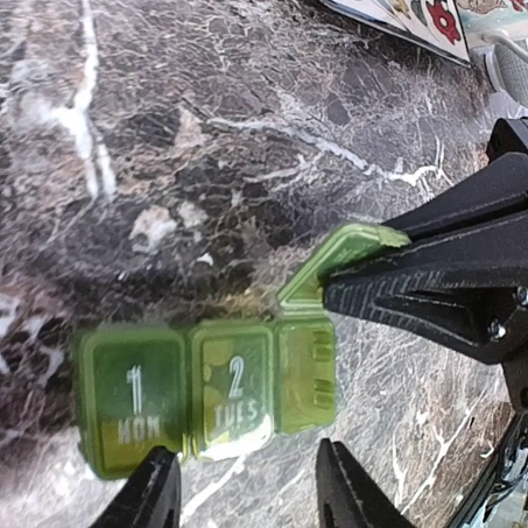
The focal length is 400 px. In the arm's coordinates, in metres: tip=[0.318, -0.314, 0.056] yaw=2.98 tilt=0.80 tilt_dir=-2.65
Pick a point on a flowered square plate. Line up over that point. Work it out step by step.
Flowered square plate: at (406, 2)
Where the gripper would land: (214, 442)
Gap right in the image ≈ 0.166 m
Gap up in the image ≈ 0.226 m
Image right, in the arm's axes = (cos(yaw), sin(yaw)) = (cos(2.98), sin(2.98)) = (-0.987, 0.161)
Image up, in the arm's axes = (-sin(yaw), cos(yaw)) = (-0.161, -0.987)
Move = gap right × image right + gap up × image up = 0.166 × (-0.987, 0.161) + 0.226 × (-0.161, -0.987) = (-0.200, -0.196) m
Goal = tip + move = (0.318, -0.314) + (-0.200, -0.196) = (0.118, -0.510) m
Length of the move = √((-0.200)² + (-0.196)²) = 0.280 m
Already lined up (within 0.02 m)? 0.280 ≥ 0.02, so no
